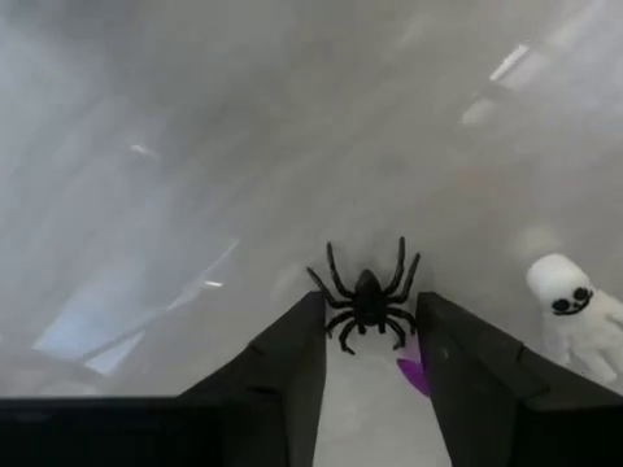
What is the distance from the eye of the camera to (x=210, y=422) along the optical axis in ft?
0.12

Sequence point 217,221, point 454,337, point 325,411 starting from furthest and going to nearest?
point 325,411 > point 217,221 > point 454,337

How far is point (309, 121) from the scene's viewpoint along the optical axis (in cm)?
8.9

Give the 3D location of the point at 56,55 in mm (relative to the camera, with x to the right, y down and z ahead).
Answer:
(-53, -37, 91)

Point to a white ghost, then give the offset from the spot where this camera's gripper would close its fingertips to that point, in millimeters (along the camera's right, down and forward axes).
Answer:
(582, 311), offset (44, -3, -19)

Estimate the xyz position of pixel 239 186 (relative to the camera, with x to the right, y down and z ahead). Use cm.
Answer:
(-1.6, -1.1, 9.7)

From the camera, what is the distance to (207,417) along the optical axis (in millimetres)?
36

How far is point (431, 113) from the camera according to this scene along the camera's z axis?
0.09 metres

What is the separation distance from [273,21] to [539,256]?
3.02 inches

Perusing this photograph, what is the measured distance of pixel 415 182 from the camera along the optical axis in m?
0.09

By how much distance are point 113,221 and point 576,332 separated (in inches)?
4.45

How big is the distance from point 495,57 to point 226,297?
0.08m

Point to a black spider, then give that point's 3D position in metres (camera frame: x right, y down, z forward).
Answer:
(369, 301), at (0.014, 0.016, 0.101)

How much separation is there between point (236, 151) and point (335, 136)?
2.2 centimetres

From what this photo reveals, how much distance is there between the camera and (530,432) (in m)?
0.05

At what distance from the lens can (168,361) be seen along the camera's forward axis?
12.5 cm

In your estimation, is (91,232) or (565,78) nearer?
(565,78)

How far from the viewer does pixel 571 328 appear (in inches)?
3.58

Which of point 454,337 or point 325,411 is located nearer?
point 454,337
